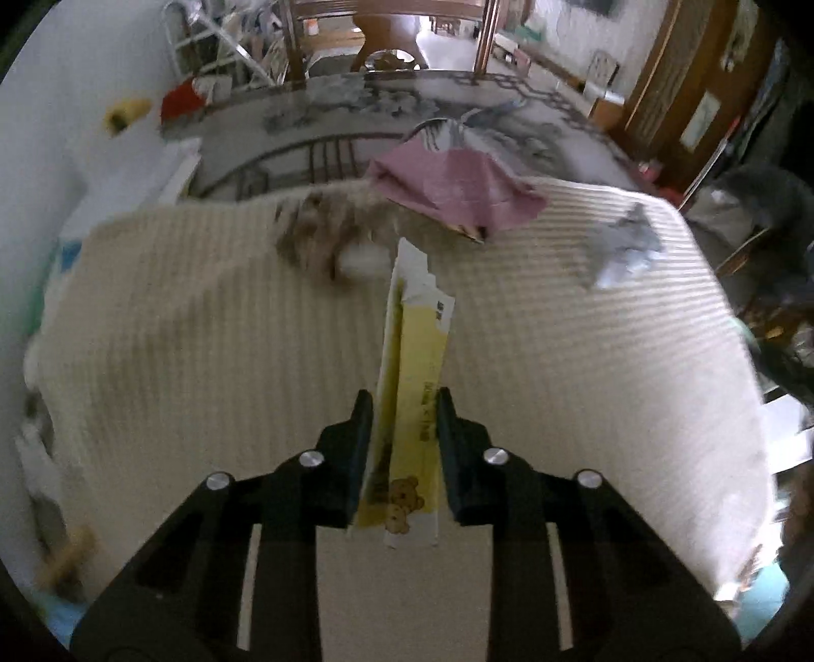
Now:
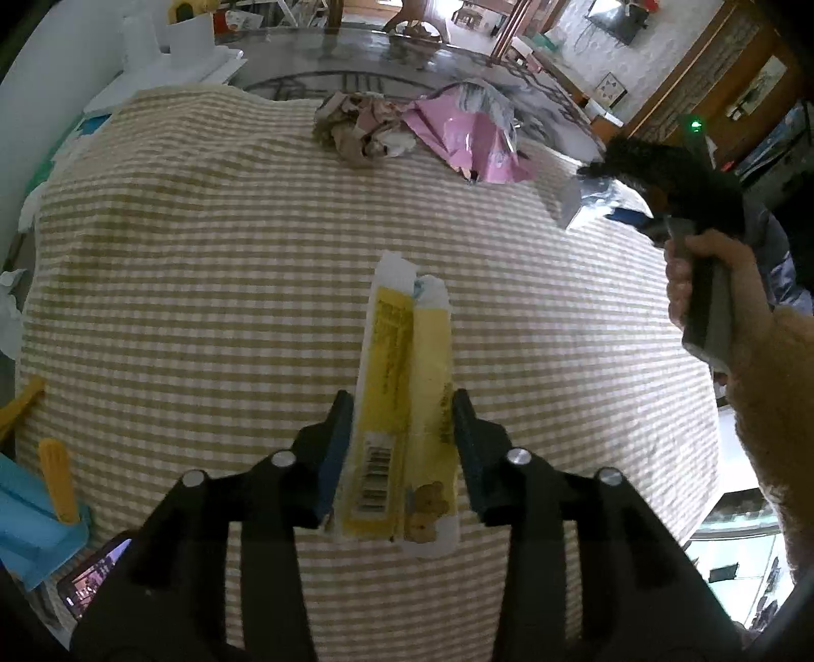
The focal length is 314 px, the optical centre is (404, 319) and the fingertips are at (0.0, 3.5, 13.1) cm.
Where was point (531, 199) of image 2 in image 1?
[549, 260]
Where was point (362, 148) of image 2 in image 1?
[330, 270]
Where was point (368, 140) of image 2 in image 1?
[333, 260]
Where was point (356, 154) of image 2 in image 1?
[324, 278]
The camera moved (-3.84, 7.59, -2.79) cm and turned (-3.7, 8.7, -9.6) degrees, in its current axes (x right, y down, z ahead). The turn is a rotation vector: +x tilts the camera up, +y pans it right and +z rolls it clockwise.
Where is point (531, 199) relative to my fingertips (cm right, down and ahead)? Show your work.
In image 1: (549, 260)
Lens distortion: too large to triangulate
Depth ~ 28.0 cm
Right of the camera ~ 12.8 cm
Down from the camera ~ -11.9 cm
From the fingertips = (right, down, depth) - fingertips = (12.8, -11.9, 28.0) - (0.0, 3.5, 13.1) = (12.8, -15.4, 14.9) cm
Is that point where the fingertips would close? no
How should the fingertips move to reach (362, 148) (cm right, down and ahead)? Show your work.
In image 1: (330, 270)
Lens distortion: too large to triangulate
Depth ~ 21.5 cm
Right of the camera ~ -3.3 cm
Down from the camera ~ -13.1 cm
From the fingertips = (right, down, depth) - fingertips = (-3.3, -13.1, 21.5) - (0.0, 3.5, 13.1) = (-3.3, -16.6, 8.4) cm
Is that point where the fingertips would close? no
